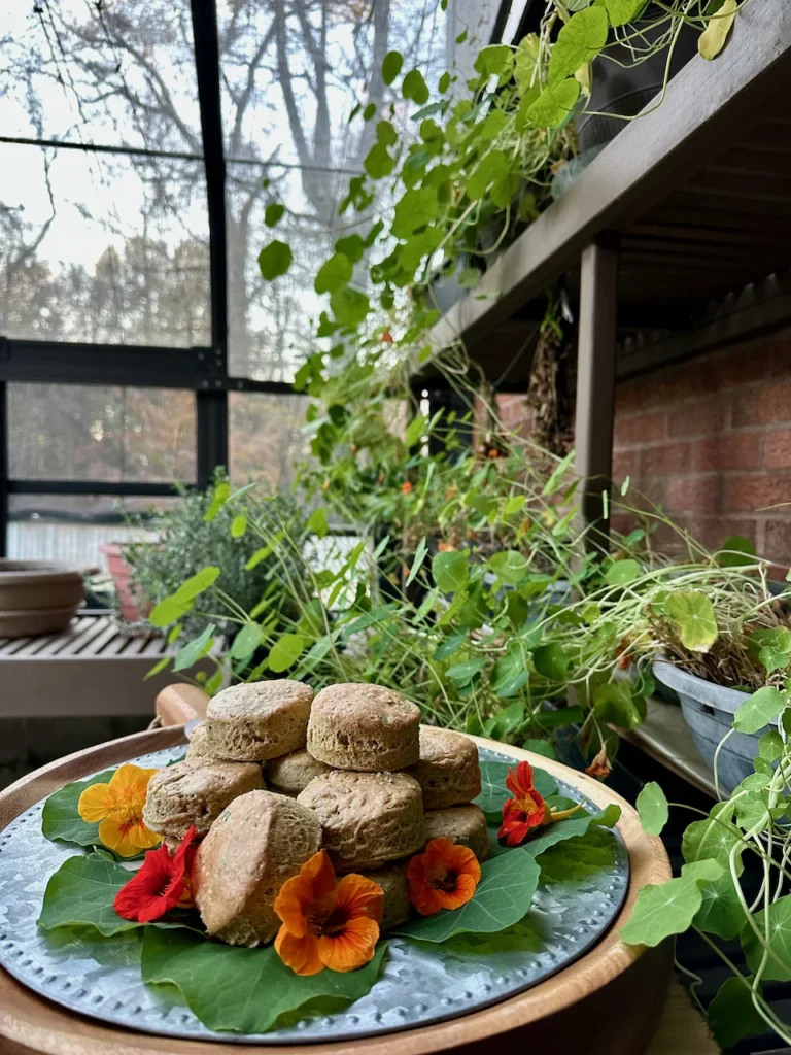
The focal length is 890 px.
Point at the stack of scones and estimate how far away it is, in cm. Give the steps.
Location: (311, 797)
Endpoints: (149, 826), (479, 766)
Span in the image = √((479 - 149)² + (826 - 766)²) = 335 px
True span ≈ 16.1 cm
Distance = focal length · true span / span in the image = 890 · 16.1 / 335 = 42.8 cm
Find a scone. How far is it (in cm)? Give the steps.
Location: (251, 865)
Endpoints: (216, 937), (283, 795)
Span in the image = √((283 - 216)² + (937 - 795)²) = 157 px
True span ≈ 6.7 cm
Distance = focal length · true span / span in the image = 890 · 6.7 / 157 = 38.0 cm
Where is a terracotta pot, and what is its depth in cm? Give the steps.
Location: (125, 585)
Endpoints: (108, 544), (138, 621)
Span in the image = √((138 - 108)² + (621 - 544)²) = 83 px
True span ≈ 13.8 cm
Distance = focal length · true span / span in the image = 890 · 13.8 / 83 = 148.0 cm
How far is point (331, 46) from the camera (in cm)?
162.1
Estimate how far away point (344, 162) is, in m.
1.909
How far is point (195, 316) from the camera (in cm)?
216.6
